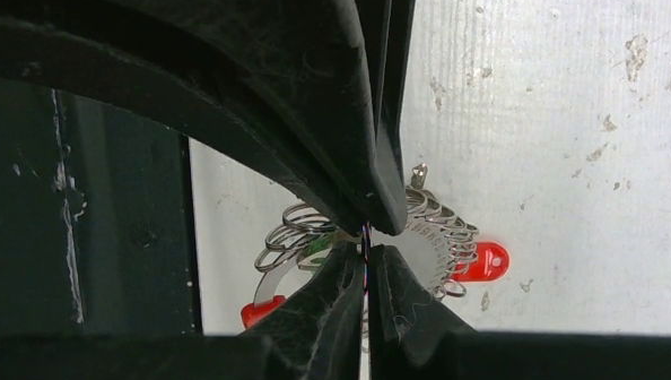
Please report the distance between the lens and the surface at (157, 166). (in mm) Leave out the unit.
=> 262
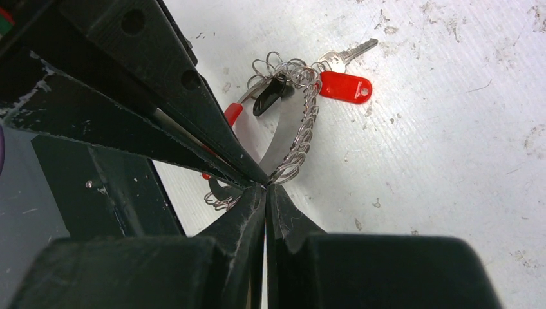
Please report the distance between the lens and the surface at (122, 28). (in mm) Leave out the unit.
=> 81
